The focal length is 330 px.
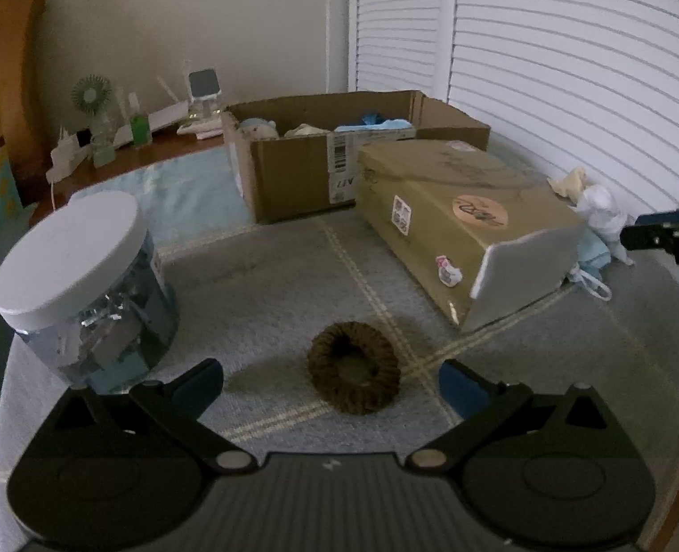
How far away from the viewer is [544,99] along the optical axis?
0.322m

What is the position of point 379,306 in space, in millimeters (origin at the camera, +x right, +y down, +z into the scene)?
(23, 17, 186)

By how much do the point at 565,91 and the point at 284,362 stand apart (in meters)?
0.425

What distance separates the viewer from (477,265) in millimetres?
139

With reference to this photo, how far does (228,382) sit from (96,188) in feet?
1.117

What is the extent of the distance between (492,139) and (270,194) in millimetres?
376

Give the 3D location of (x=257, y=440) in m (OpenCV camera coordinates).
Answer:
(-0.035, 0.071, 0.128)

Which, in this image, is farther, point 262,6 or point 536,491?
point 262,6

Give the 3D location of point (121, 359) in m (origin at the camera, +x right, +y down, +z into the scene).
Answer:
(-0.108, 0.041, 0.136)

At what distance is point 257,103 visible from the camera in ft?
0.970

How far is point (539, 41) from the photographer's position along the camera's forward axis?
286 mm

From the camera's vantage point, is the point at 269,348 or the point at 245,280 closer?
the point at 269,348

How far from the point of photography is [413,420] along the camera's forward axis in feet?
0.443

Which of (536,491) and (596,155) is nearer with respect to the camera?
(536,491)

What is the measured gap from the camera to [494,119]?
41.6 cm

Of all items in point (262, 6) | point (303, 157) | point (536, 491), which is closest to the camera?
point (536, 491)

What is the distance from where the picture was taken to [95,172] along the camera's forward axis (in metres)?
0.517

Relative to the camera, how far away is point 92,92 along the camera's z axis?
461mm

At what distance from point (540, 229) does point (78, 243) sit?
0.735ft

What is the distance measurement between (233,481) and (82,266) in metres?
0.111

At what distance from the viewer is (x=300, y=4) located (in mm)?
687

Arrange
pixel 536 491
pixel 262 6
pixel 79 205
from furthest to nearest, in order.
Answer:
pixel 262 6 → pixel 79 205 → pixel 536 491

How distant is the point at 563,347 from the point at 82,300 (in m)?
0.243
